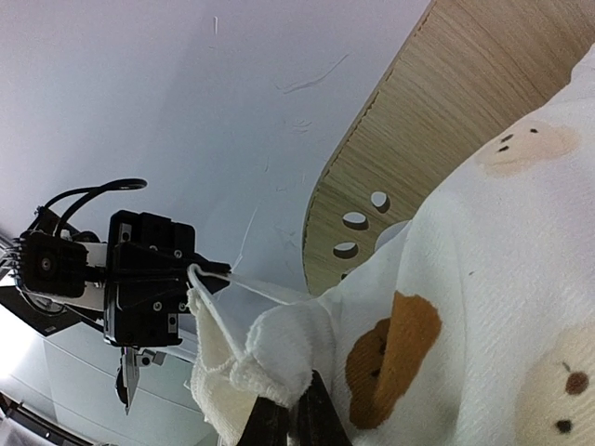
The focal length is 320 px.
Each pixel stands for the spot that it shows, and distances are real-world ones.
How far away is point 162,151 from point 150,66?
151 millimetres

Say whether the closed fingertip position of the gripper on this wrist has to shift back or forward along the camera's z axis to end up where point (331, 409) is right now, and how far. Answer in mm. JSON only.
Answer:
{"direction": "back", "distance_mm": 24}

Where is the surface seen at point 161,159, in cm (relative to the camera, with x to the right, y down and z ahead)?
(-22.9, -11.4, 52.4)

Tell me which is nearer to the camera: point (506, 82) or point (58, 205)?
point (506, 82)

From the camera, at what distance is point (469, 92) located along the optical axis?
19.0 cm

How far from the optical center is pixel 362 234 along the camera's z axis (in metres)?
0.233

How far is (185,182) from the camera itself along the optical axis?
1.798 ft

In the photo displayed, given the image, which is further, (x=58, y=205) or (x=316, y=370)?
(x=58, y=205)

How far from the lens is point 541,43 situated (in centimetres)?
16.9

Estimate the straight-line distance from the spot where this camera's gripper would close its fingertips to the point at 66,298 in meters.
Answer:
0.158

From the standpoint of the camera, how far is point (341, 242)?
0.774 feet

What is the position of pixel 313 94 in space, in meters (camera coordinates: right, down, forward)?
(0.035, -0.201, 0.467)

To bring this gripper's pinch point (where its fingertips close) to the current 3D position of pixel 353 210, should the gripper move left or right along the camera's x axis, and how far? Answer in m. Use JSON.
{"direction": "right", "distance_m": 0.044}

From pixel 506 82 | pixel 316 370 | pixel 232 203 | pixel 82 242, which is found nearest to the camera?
pixel 316 370

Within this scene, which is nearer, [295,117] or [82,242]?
[82,242]

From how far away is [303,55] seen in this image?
17.16 inches

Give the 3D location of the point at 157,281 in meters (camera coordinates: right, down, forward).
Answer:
(-0.088, 0.037, 0.195)

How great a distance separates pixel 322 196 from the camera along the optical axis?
8.63 inches

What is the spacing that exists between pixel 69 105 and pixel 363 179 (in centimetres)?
56.0

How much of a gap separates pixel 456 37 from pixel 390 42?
0.972 ft

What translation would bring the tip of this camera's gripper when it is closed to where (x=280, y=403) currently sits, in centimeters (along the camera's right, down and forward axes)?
(-0.3, -0.5, -2.0)

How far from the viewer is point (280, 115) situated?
487 mm

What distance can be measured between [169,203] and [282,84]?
29.7cm

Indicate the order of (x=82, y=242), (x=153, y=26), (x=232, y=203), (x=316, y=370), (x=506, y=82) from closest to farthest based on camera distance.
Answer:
(x=316, y=370), (x=506, y=82), (x=82, y=242), (x=153, y=26), (x=232, y=203)

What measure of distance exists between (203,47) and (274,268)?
17.03 inches

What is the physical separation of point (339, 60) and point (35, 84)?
56.9cm

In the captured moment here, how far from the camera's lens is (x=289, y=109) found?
0.480 m
